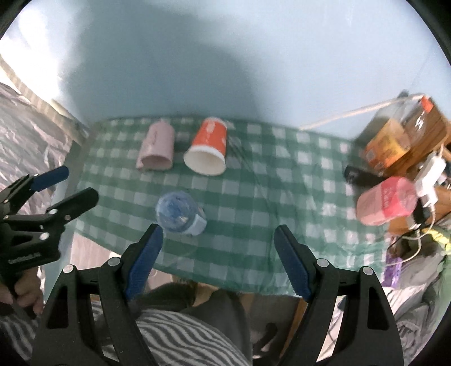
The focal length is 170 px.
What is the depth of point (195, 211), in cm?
26.9
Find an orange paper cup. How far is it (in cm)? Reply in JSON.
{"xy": [205, 155], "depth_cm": 34.8}
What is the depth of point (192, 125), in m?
0.450
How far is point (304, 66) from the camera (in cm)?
24.1
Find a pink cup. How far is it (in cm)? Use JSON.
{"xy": [155, 155], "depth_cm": 35.2}
